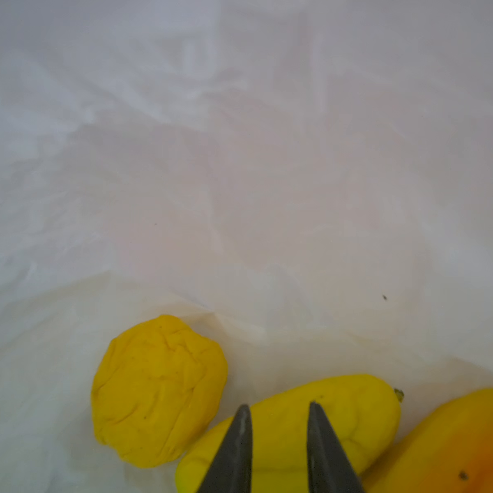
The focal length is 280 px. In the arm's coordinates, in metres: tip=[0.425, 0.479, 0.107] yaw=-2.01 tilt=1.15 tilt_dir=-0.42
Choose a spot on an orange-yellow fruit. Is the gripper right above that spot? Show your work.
Orange-yellow fruit: at (159, 381)
Spot straight below the gripper: (286, 444)
Error right in the image: about -0.063 m
Error up in the image: about 0.022 m
Image right, in the arm's axes = (cos(yaw), sin(yaw)) = (cos(-2.01), sin(-2.01)) = (-0.425, -0.905)
Image up, in the arm's axes = (-sin(yaw), cos(yaw)) = (0.905, -0.425)
Move = error right * image right + error up * image up = -0.063 * (-0.425, -0.905) + 0.022 * (0.905, -0.425) = (0.047, 0.048) m
New position = tip + move = (0.425, 0.479) + (0.047, 0.048) = (0.472, 0.527) m
Distance to move = sqrt(0.047^2 + 0.048^2) = 0.067 m
Lined up (within 0.02 m)? 0.067 >= 0.02, so no
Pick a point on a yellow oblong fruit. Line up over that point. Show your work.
Yellow oblong fruit: at (359, 401)
Spot straight below the gripper: (286, 444)
Error right in the image: about 0.042 m
Error up in the image: about 0.021 m
Image right, in the arm's axes = (cos(yaw), sin(yaw)) = (cos(-2.01), sin(-2.01)) = (-0.425, -0.905)
Image up, in the arm's axes = (-sin(yaw), cos(yaw)) = (0.905, -0.425)
Move = error right * image right + error up * image up = 0.042 * (-0.425, -0.905) + 0.021 * (0.905, -0.425) = (0.001, -0.047) m
New position = tip + move = (0.425, 0.479) + (0.001, -0.047) = (0.426, 0.432) m
Distance to move = sqrt(0.001^2 + (-0.047)^2) = 0.047 m
Lined up before the move (within 0.02 m)? 0.047 >= 0.02, so no
